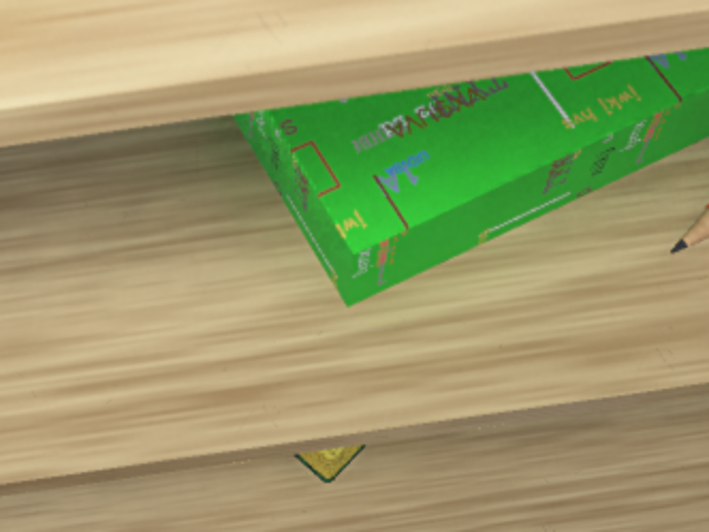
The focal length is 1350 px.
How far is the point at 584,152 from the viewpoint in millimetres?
414

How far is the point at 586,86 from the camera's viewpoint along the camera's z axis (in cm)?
41.9

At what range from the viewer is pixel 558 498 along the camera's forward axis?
0.61 meters

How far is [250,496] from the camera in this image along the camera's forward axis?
0.60 meters

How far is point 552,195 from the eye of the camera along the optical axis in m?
0.43

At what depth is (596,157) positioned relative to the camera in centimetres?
42.3
